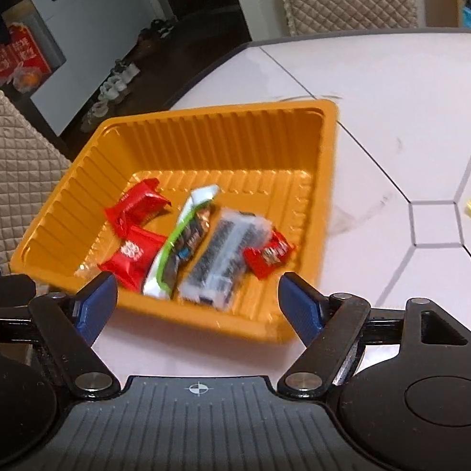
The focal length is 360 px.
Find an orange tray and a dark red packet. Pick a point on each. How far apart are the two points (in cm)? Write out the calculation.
Orange tray: at (269, 156), depth ≈ 35.0 cm
Dark red packet: at (141, 201), depth ≈ 35.4 cm
Difference in the image plane ≈ 13.5 cm
Depth difference = 35.4 − 35.0 = 0.4 cm
Distance = √(difference in the image plane² + depth difference²) = √(13.5² + 0.4²) = 13.5 cm
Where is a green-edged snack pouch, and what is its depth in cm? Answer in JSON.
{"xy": [192, 227], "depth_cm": 31.4}
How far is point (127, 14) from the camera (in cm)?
259.3
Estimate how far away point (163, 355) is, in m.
0.27
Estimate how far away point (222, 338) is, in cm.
26.3
